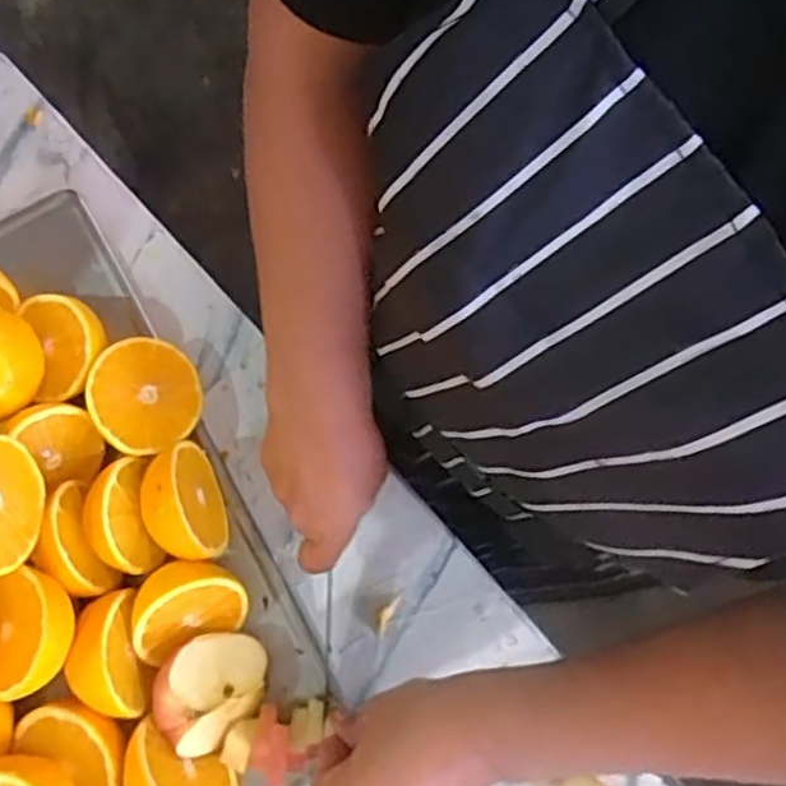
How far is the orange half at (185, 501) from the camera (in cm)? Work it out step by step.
Edges: (186, 440), (186, 560)
True size ≈ 7.8 cm
Apparent size = 560 − 440 = 120 px
Focal length ≈ 810 px
Depth = focal length × true size / apparent size = 810 × 7.8 / 120 = 52.6 cm
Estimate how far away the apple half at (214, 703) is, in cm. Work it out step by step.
Edges: (209, 633), (209, 755)
True size ≈ 7.6 cm
Apparent size = 755 − 633 = 122 px
Depth = focal length × true size / apparent size = 810 × 7.6 / 122 = 50.5 cm
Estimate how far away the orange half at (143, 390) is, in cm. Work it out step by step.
Edges: (83, 396), (203, 396)
True size ≈ 8.3 cm
Apparent size = 203 − 83 = 120 px
Depth = focal length × true size / apparent size = 810 × 8.3 / 120 = 56.0 cm
